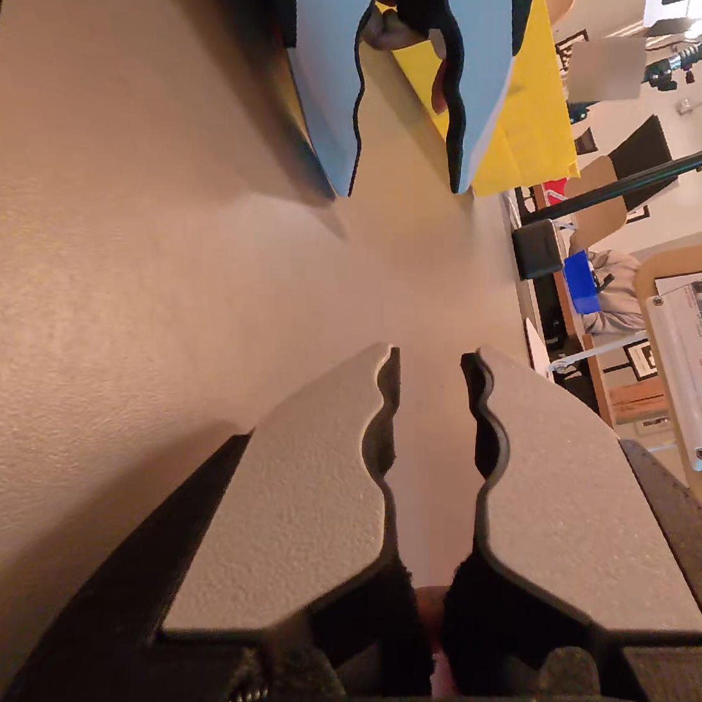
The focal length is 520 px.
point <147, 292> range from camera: 125 millimeters
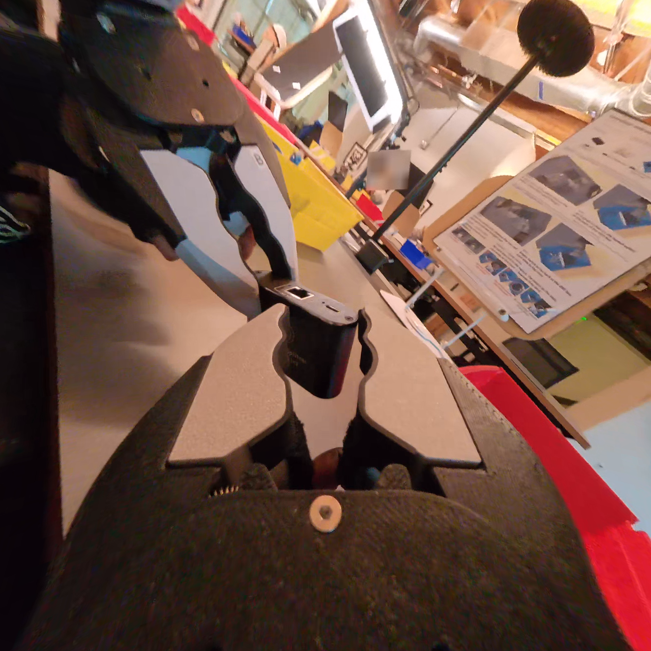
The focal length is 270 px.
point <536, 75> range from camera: 2687 millimeters
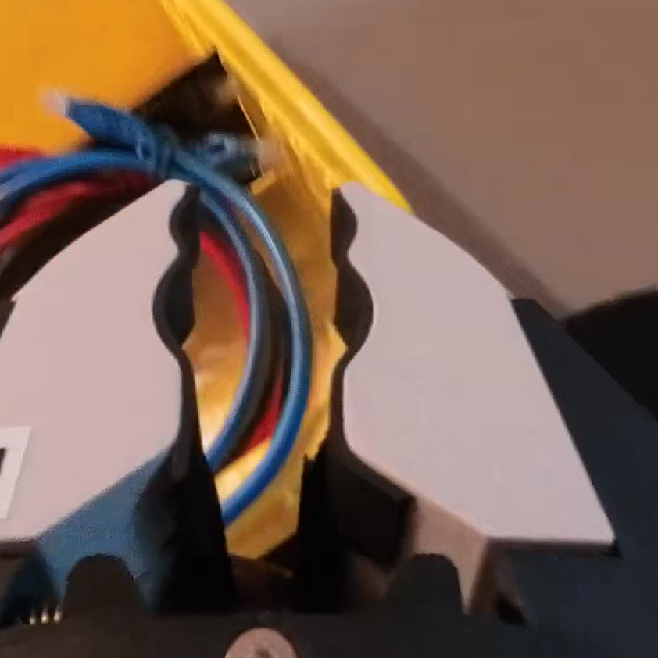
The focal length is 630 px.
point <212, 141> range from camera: 224 millimeters
